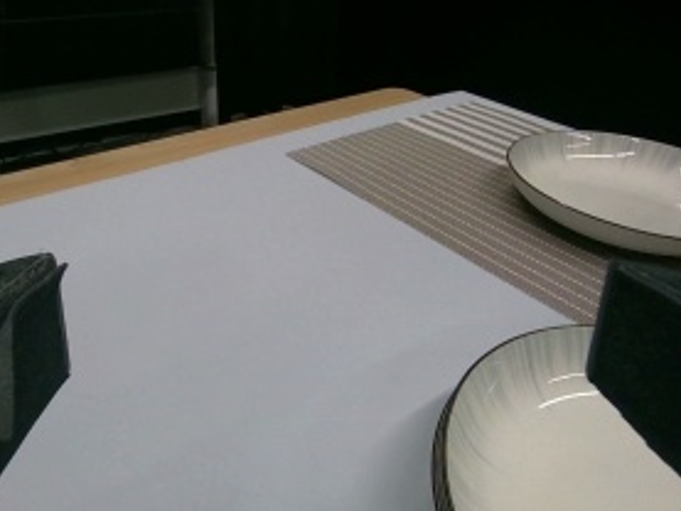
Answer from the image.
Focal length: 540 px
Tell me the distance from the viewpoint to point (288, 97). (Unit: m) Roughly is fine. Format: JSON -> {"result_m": 1.99}
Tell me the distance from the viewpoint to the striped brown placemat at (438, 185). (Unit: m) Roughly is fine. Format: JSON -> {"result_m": 0.46}
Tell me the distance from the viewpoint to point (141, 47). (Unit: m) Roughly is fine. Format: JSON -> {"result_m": 1.60}
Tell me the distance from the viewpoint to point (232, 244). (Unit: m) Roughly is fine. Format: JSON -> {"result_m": 0.36}
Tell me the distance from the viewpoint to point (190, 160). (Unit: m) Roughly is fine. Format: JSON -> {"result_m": 0.46}
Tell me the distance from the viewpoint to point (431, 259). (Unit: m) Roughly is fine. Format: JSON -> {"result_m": 0.37}
